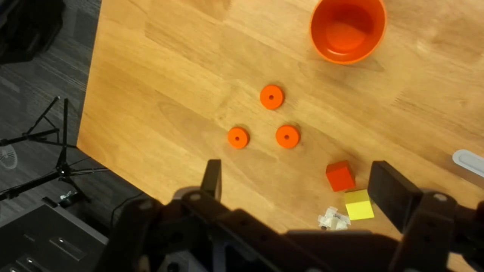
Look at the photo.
Input: If we cropped this photo down to only its right half, would the red-orange block at column 338, row 174 still be in it?
a. no b. yes
Output: b
Input: Is the claim 'the cup at column 348, row 21 is not on the right side of the photo' correct?
a. no b. yes
Output: a
Input: If the yellow block at column 358, row 209 were shoved to the right across the picture, would it head toward the edge or the middle?
a. the middle b. the edge
Output: b
